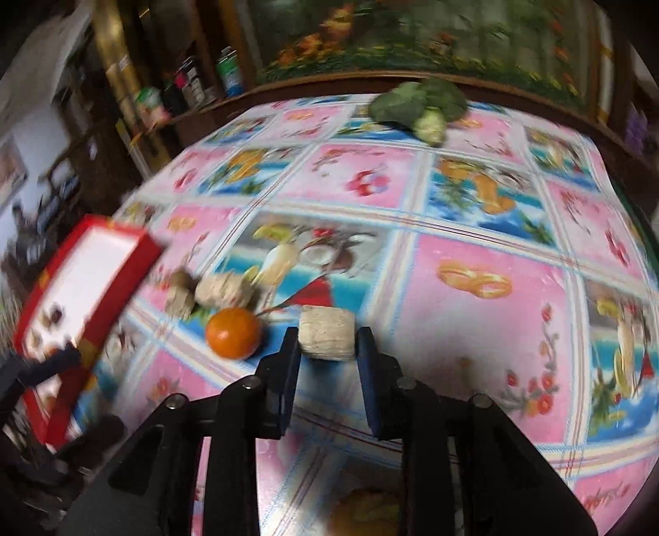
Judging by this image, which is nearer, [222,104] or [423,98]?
[423,98]

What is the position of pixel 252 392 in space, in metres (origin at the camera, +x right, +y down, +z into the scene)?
(-0.024, 0.039, 0.073)

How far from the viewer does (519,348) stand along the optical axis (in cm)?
10.9

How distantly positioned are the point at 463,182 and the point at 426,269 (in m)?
0.121

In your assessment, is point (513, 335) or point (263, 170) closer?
point (513, 335)

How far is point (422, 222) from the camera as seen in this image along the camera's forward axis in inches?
7.13

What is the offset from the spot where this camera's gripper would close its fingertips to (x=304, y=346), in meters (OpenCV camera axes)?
(-0.011, -0.003, -0.018)

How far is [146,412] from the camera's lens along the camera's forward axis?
0.385 ft

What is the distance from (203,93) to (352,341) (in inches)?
74.36

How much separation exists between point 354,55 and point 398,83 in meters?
0.269

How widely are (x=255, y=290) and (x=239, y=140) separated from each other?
0.344 meters

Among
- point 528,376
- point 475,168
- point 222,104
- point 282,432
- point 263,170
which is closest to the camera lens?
point 282,432

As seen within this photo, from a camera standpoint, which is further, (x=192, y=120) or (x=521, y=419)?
(x=192, y=120)

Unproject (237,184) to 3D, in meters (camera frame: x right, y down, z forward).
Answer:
(-0.106, -0.103, 0.275)

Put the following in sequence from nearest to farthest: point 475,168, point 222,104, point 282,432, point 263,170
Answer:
point 282,432
point 475,168
point 263,170
point 222,104

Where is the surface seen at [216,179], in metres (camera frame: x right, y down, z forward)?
(-0.147, -0.122, 0.299)

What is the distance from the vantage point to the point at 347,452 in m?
0.097

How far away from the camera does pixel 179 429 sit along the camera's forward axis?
0.053 meters

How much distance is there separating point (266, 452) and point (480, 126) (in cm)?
43.8

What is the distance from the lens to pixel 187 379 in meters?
0.132

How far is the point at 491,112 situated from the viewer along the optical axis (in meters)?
0.285

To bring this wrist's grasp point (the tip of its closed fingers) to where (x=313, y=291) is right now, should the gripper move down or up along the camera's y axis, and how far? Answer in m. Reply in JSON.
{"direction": "up", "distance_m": 0.024}

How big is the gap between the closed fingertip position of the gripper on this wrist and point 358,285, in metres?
0.043

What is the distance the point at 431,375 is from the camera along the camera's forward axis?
113mm

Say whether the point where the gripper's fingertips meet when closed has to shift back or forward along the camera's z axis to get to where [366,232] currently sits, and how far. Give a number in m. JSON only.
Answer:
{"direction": "forward", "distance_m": 0.054}

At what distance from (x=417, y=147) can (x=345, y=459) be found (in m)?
0.307

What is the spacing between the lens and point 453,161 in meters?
0.236
